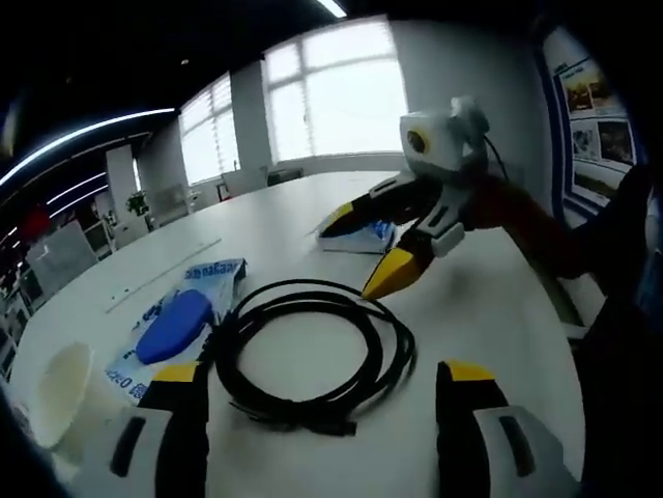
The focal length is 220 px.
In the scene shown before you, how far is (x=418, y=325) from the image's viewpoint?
0.170m

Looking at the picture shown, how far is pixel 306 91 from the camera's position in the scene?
205.6cm

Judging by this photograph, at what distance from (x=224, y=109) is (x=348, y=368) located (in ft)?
13.055

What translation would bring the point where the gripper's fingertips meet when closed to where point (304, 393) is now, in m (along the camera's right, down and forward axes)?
(-0.014, 0.034, 0.001)

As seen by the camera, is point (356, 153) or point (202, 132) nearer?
point (356, 153)

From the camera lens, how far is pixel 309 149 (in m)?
2.427

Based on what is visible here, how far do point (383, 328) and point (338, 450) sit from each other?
106mm

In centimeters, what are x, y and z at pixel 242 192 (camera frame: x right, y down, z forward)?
(-71.4, -59.3, 165.7)

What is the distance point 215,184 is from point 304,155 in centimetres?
183.6

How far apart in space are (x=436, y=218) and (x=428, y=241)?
2.7 cm

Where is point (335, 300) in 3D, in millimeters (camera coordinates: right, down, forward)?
(6, 33, 200)

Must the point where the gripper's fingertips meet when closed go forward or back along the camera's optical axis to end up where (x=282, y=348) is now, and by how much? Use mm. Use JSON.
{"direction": "forward", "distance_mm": 39}

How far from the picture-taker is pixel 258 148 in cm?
265.4

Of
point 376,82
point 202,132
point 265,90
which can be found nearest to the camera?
point 376,82

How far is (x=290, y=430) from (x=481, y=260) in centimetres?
29.3

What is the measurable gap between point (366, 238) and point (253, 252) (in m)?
0.184

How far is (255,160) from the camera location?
277.2 centimetres

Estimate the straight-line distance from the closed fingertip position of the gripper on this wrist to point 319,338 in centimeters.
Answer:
4.7

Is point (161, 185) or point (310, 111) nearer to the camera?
point (310, 111)

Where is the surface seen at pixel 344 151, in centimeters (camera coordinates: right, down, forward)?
(17.5, -126.7, 225.5)

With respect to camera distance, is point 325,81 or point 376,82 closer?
point 376,82

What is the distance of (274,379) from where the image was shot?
0.136 metres

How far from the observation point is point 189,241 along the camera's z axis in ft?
1.541

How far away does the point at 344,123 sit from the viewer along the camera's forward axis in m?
2.093

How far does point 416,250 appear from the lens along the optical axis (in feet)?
0.501

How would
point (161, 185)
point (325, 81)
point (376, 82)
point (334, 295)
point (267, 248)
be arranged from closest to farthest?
point (334, 295), point (267, 248), point (376, 82), point (325, 81), point (161, 185)

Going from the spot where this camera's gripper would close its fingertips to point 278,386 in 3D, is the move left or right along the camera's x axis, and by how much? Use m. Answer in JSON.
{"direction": "left", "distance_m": 0.032}
